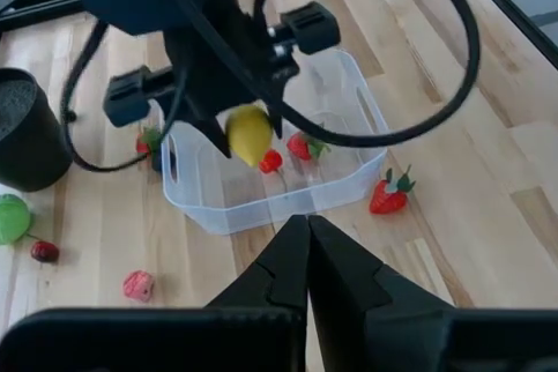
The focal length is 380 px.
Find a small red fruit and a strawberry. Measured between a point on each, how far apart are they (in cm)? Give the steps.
Small red fruit: pixel (305, 147), depth ≈ 39.5 cm
Strawberry: pixel (389, 193), depth ≈ 34.8 cm
Gap in the image plane ≈ 8.8 cm
Depth gap = 39.5 − 34.8 = 4.7 cm
Straight-line distance = √(gap in the image plane² + depth gap²) = √(8.8² + 4.7²) = 10.0 cm
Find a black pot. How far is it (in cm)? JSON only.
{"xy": [23, 160], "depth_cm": 38.1}
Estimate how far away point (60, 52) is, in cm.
55.6
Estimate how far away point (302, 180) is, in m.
0.386
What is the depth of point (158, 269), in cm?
35.4
